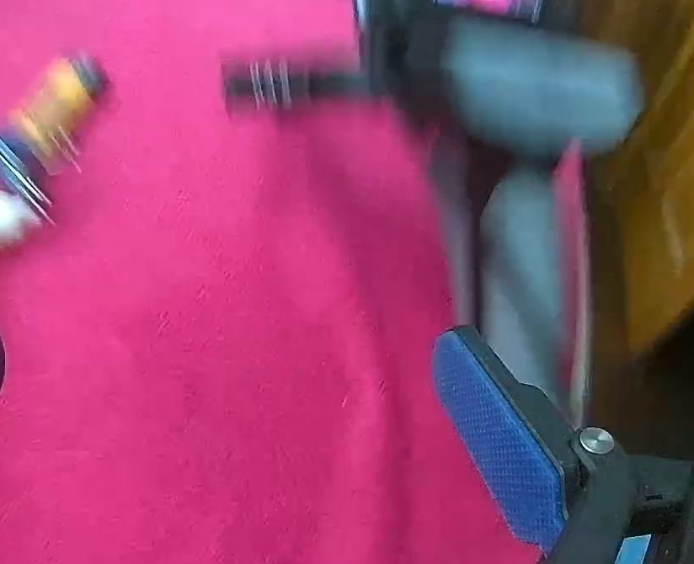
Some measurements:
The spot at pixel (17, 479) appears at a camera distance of 0.13 m.
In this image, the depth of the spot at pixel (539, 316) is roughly 0.17 m.
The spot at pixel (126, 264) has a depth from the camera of 0.19 m.
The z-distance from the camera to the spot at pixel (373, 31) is 0.16 m.
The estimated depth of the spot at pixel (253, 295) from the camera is 0.20 m.
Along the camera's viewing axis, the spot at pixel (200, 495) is 0.15 m out.
